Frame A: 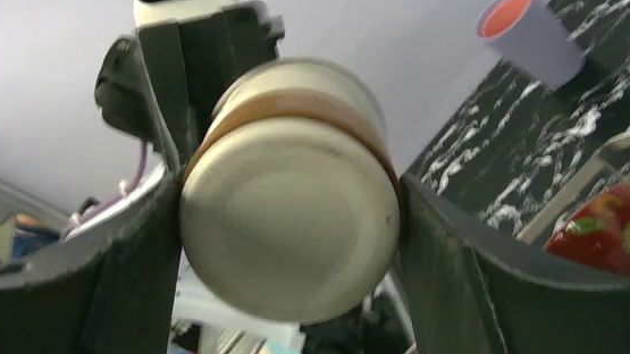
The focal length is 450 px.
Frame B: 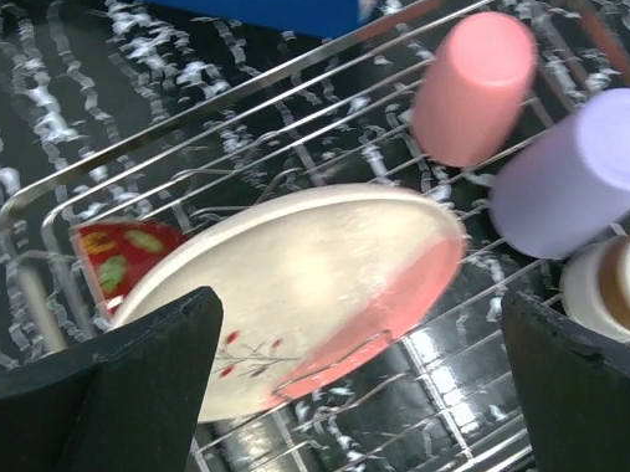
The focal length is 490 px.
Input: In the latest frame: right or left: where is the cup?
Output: right
